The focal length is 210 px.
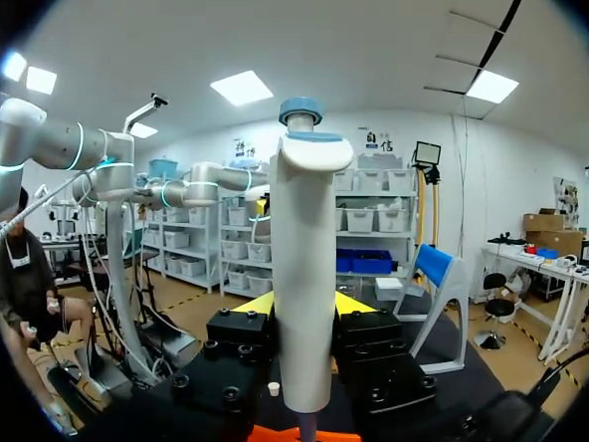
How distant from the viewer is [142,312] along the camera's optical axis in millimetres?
1407

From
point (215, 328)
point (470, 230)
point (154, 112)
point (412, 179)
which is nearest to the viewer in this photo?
point (215, 328)

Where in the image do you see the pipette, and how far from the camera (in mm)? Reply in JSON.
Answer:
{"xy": [304, 282], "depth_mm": 75}

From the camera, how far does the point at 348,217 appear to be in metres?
2.04

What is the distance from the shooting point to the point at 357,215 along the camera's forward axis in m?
2.01

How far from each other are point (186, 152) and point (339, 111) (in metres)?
2.90

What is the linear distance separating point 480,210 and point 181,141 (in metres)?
5.31

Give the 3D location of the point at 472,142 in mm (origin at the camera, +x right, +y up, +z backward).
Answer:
(2524, 1113, -2038)

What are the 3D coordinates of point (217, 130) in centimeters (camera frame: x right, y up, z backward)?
(-138.6, 158.3, -331.1)

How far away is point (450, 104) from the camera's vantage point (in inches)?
74.55

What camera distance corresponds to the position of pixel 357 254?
96.29 inches

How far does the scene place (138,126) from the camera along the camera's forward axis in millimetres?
2731

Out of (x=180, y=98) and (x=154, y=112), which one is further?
(x=154, y=112)

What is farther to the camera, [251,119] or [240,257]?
[251,119]

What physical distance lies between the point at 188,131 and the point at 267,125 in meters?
1.63

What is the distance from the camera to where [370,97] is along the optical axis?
7.242ft

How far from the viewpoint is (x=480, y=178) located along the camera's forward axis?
79.63 inches

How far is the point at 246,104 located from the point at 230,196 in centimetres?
132.4
